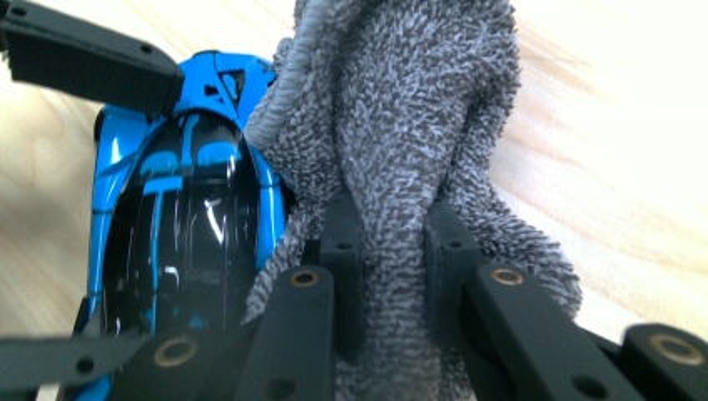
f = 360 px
The estimated depth of the car at <179, 208> from the camera is 96 mm.
The estimated depth of point <586, 276> from the camera is 111 mm.
Checking point <191, 340> against point <486, 87>, the farther from the camera turns out to be point <486, 87>.
The z-distance from the camera to point <486, 271> is 64 mm.
Point <361, 106> sits 80 mm from the camera.
The distance from point <486, 271> to the car at <179, 208> is 77 mm.
